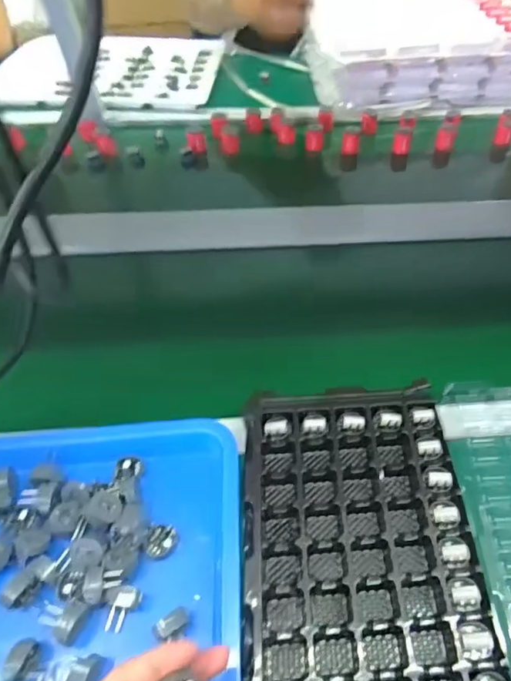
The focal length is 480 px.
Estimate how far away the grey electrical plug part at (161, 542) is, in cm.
42.4
